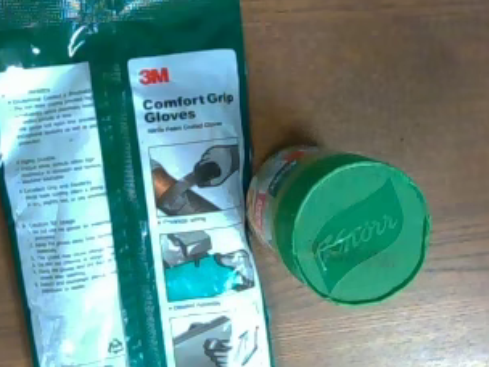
Operator: Give me the width of the green-lidded jar seen at (336, 208), please. Answer in centimeters.
Robot: approximately 6.2 cm
Operator: I need the length of the green-lidded jar seen at (336, 208). Answer in centimeters.
Robot: approximately 9.1 cm
Operator: In three-dimensional space, how far apart are the packet seen at (108, 50) and the green-lidded jar seen at (336, 208) (centimeters)?
Robot: approximately 14.2 cm
